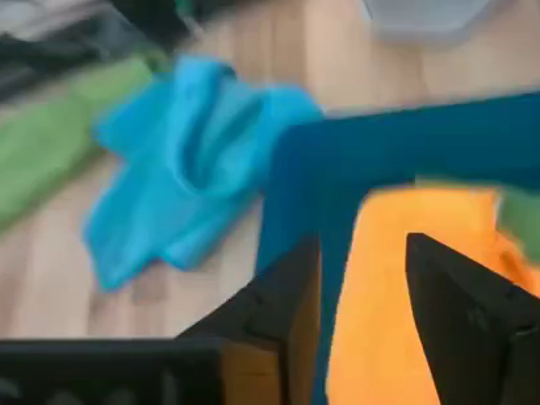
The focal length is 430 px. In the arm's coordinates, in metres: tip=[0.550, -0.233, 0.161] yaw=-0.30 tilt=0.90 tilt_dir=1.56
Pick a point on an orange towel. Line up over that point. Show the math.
Orange towel: at (393, 291)
Where the gripper would land: (439, 331)
Gap right in the image ~ -0.015 m
Gap up in the image ~ 0.013 m
Image right, in the arm's axes = (cos(yaw), sin(yaw)) = (cos(-0.30), sin(-0.30)) = (0.955, -0.296)
Image up, in the arm's axes = (-sin(yaw), cos(yaw)) = (0.296, 0.955)
Move = gap right * image right + gap up * image up = -0.015 * (0.955, -0.296) + 0.013 * (0.296, 0.955) = (-0.010, 0.017) m
New position = tip + move = (0.550, -0.233) + (-0.010, 0.017) = (0.540, -0.216) m
Distance to move = sqrt((-0.010)**2 + 0.017**2) = 0.01972 m
Already lined up (within 0.02 m)? 0.01972 < 0.02, so yes
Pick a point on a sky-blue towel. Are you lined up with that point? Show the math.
Sky-blue towel: at (184, 166)
Where the gripper would land: (439, 331)
Gap right in the image ~ -0.170 m
Gap up in the image ~ 0.122 m
Image right, in the arm's axes = (cos(yaw), sin(yaw)) = (cos(-0.30), sin(-0.30)) = (0.955, -0.296)
Image up, in the arm's axes = (-sin(yaw), cos(yaw)) = (0.296, 0.955)
Move = gap right * image right + gap up * image up = -0.170 * (0.955, -0.296) + 0.122 * (0.296, 0.955) = (-0.126, 0.167) m
New position = tip + move = (0.550, -0.233) + (-0.126, 0.167) = (0.424, -0.066) m
Distance to move = sqrt((-0.126)**2 + 0.167**2) = 0.209 m
Lined up (within 0.02 m)? 0.209 >= 0.02, so no
